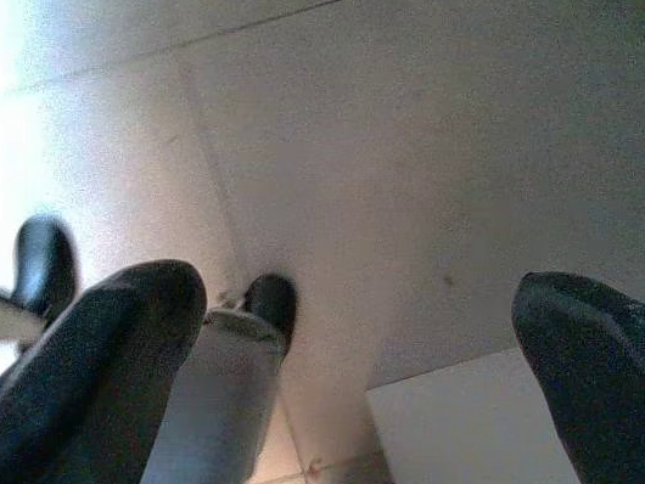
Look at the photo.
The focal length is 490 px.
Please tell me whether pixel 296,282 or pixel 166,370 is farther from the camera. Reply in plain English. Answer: The farther one is pixel 296,282.
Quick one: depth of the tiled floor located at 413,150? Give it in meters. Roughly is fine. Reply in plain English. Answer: It's roughly 0.65 metres from the lens.
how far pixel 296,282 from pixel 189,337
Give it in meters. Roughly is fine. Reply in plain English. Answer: About 0.56 metres apart.
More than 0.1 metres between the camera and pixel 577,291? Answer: no
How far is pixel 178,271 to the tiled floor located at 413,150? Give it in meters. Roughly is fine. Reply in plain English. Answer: I'd say 0.59 metres.
